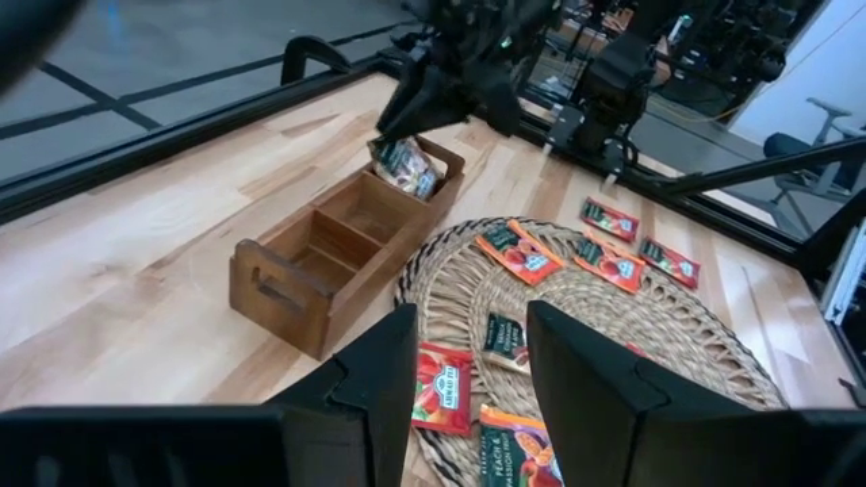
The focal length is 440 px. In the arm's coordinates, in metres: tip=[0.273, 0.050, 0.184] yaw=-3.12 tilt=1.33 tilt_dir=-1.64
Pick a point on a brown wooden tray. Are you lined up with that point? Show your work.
Brown wooden tray: at (341, 232)
Spot straight below the gripper: below the picture
Offset right in the picture ≈ -0.044 m
Offset up in the picture ≈ 0.209 m
Picture right, in the arm's axes = (cos(yaw), sin(yaw)) = (cos(-3.12), sin(-3.12)) = (-1.000, -0.022)
Picture up, in the arm's axes = (-sin(yaw), cos(yaw)) = (0.022, -1.000)
Move = offset right · picture right + offset up · picture up = -0.044 · (-1.000, -0.022) + 0.209 · (0.022, -1.000) = (0.049, -0.208) m
New position = tip + move = (0.273, 0.050) + (0.049, -0.208) = (0.322, -0.158) m
Distance to move = √(0.049² + (-0.208)²) = 0.214 m
Lined up (within 0.02 m)? 0.214 ≥ 0.02, so no
